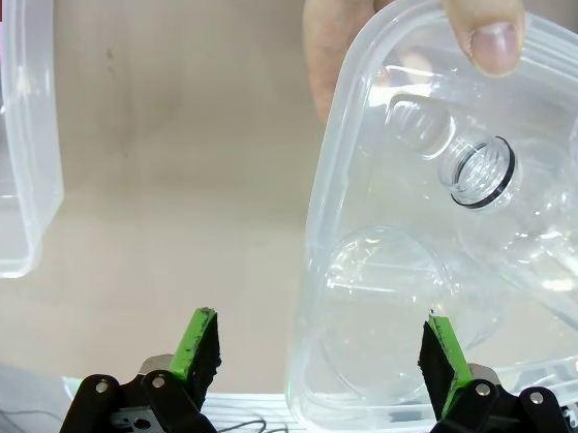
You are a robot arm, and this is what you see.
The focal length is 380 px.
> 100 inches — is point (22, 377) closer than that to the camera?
yes
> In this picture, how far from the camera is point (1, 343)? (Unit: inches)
roughly 16.7 inches
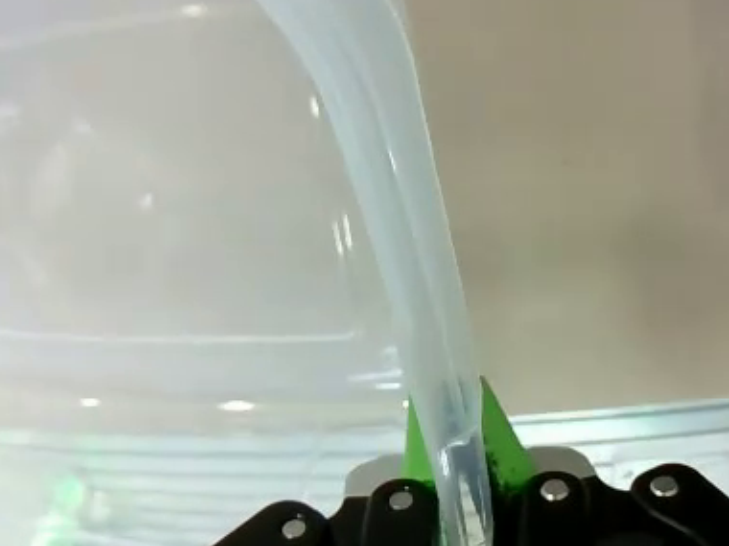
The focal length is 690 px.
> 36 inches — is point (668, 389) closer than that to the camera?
yes
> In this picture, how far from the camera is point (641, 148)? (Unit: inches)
roughly 12.3 inches
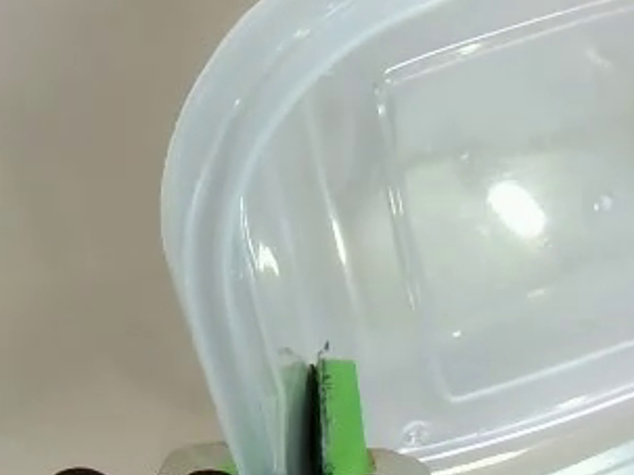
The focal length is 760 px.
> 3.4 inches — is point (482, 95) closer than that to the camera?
no
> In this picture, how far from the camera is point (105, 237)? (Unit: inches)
roughly 8.1 inches
